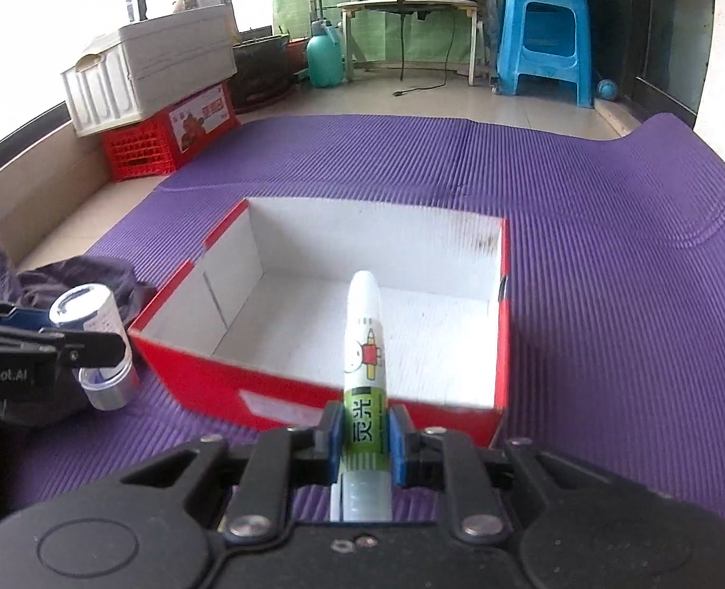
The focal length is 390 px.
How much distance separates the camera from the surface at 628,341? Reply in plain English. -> About 35.9 cm.
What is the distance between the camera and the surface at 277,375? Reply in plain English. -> The surface at 277,375 sits about 23.2 cm away.
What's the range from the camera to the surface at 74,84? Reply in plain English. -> Maybe 65.7 cm.
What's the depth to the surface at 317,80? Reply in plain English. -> It's about 133.2 cm away.
